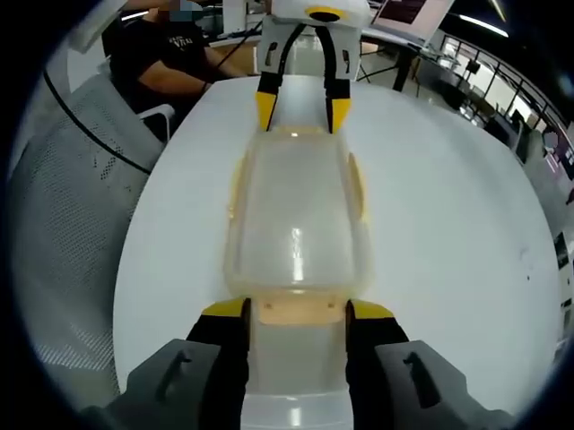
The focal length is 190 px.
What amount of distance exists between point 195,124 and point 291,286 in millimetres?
261

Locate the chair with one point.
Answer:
(63, 206)

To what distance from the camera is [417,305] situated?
121 mm

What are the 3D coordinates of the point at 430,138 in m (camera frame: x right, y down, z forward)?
(0.233, -0.138, 0.245)

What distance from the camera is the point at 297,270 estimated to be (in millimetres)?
134

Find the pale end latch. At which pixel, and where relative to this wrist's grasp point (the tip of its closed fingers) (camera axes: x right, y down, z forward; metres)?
[305, 312], offset (-0.004, 0.009, -0.009)

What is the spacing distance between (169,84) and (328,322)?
0.713 m

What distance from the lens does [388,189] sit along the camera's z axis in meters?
0.178

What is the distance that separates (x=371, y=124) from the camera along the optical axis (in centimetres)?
24.0

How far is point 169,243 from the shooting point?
0.140 metres

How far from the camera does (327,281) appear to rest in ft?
0.430

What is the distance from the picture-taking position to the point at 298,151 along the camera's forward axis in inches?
7.74

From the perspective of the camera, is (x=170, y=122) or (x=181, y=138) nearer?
(x=181, y=138)

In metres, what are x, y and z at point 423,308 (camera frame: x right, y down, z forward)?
(0.108, 0.076, 0.119)

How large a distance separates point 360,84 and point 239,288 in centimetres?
45.5

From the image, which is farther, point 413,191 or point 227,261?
point 413,191

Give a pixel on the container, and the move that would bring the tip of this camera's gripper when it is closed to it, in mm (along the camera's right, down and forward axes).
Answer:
(296, 224), offset (-10, -50, 26)

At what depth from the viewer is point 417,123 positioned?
26.8cm

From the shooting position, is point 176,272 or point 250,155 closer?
point 176,272

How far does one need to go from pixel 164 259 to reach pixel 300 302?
11.9 centimetres
